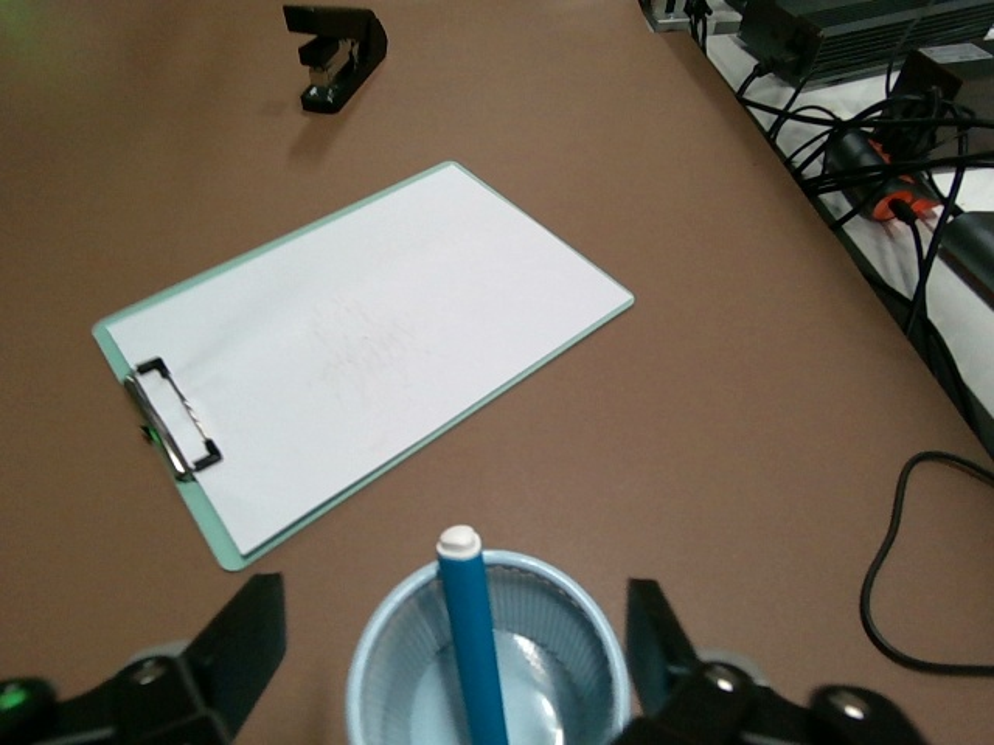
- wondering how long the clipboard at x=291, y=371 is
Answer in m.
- It's 0.308 m long.
